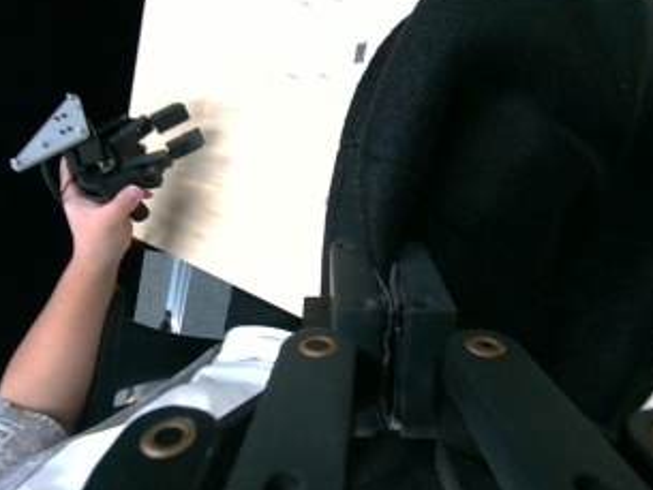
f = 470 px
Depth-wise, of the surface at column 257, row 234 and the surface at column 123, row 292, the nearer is the surface at column 257, row 234.
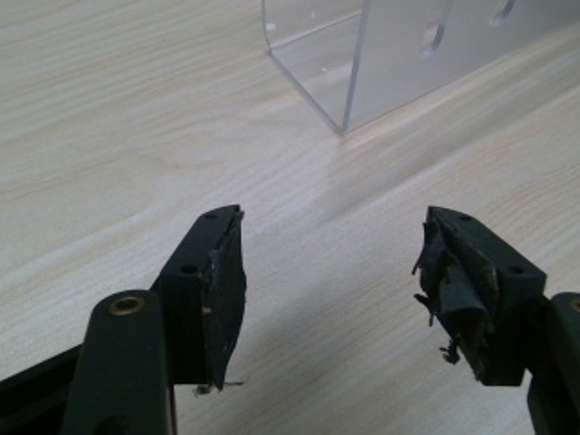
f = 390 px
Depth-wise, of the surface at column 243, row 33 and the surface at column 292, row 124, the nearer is the surface at column 292, row 124.
